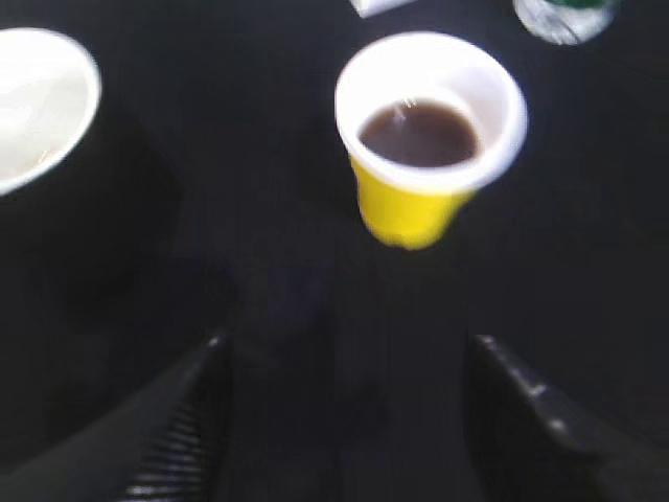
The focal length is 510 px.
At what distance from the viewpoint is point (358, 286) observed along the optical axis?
26.1 cm

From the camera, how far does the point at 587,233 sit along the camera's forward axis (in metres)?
0.270

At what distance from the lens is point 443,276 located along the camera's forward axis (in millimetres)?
263

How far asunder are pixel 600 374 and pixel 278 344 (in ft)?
0.499

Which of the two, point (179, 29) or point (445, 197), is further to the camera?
point (179, 29)

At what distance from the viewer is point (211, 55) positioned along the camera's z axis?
326mm

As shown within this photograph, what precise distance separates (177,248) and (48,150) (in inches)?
3.15

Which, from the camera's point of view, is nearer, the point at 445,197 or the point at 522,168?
the point at 445,197

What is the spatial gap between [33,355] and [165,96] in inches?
6.31

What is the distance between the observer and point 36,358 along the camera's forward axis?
0.822 ft

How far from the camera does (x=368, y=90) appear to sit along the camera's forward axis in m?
0.227

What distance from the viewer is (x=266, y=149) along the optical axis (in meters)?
0.296

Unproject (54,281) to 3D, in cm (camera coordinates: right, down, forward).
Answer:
(-14.3, 2.5, 26.6)

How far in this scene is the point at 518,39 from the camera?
0.325 meters

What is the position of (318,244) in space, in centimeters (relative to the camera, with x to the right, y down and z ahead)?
(-0.9, 0.5, 27.1)

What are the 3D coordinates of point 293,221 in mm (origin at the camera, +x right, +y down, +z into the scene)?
(-22, -7, 277)

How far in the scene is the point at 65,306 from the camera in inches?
10.25

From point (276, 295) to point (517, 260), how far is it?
0.125 meters

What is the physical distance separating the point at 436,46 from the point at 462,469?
0.606 ft

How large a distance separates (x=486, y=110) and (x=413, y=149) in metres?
0.035
